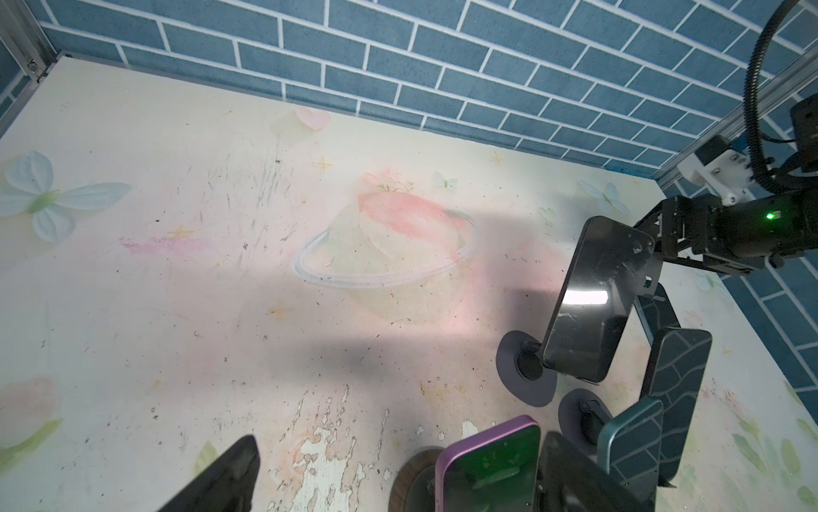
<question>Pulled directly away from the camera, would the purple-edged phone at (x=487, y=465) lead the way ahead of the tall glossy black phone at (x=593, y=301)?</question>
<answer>No</answer>
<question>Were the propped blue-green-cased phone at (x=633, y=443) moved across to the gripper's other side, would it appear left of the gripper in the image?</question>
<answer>Yes</answer>
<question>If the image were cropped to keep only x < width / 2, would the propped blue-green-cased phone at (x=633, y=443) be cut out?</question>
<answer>Yes</answer>
